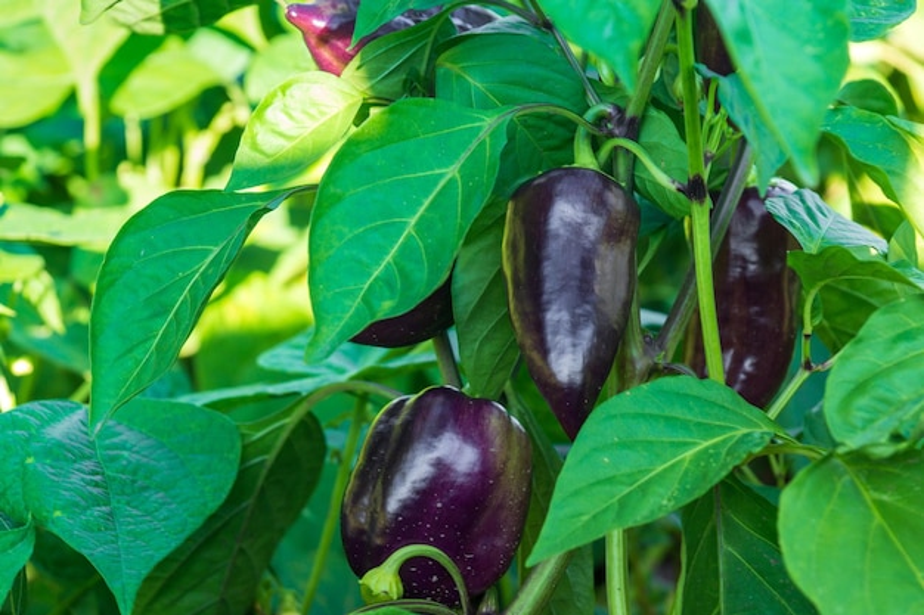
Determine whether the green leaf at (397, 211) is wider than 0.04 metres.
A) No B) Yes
B
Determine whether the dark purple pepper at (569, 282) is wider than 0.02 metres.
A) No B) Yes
B
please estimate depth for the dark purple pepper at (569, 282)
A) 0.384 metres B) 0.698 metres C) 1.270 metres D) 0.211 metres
B
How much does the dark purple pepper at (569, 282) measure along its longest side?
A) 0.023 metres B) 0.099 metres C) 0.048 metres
B
